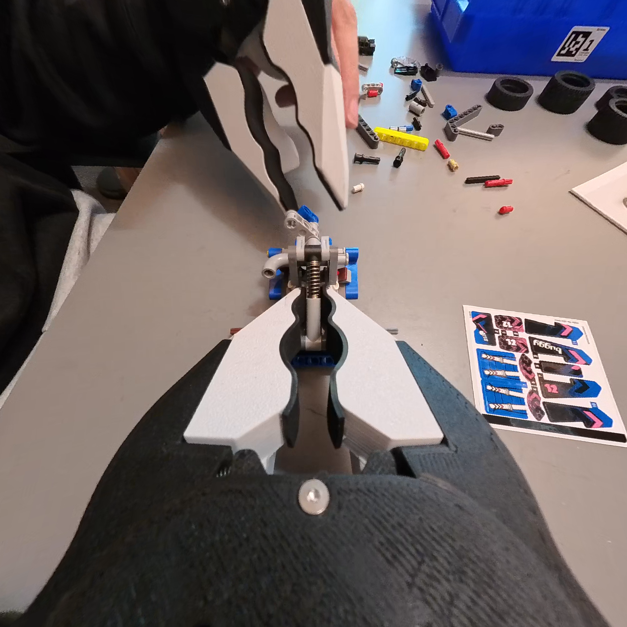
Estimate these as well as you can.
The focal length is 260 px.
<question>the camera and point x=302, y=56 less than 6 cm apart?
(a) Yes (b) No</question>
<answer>(b) No</answer>
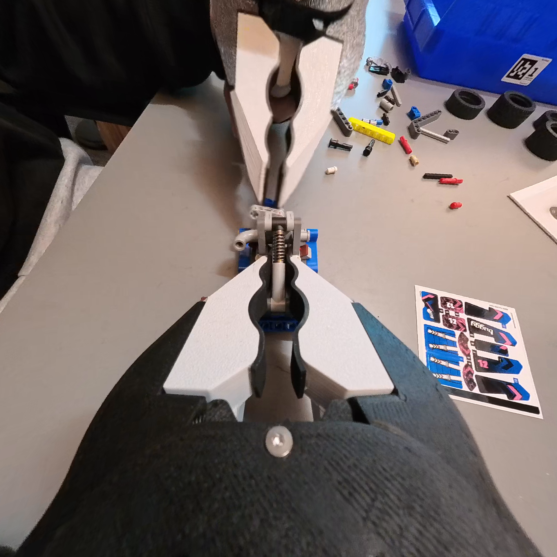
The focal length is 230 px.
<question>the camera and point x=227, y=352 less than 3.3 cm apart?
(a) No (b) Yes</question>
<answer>(a) No</answer>
